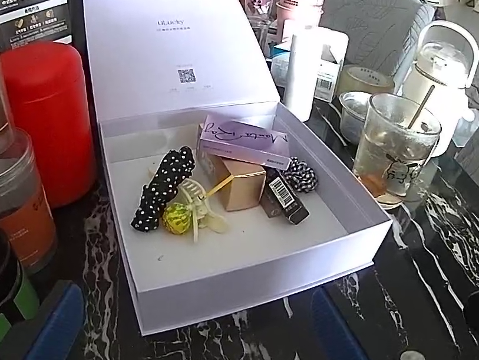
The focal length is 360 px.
If you scatter-plot the objects' pixel coordinates on matplotlib's default y-up axes without inverting them, which of the red canister or the yellow hair clip is plotted lower? Answer: The red canister.
Suppose a straight sweep across the picture passes the yellow hair clip and then the red canister. Does it end on the left or right side? Answer: Left.
To centre the red canister in the photo, should the camera be panned right or left? Answer: Left.
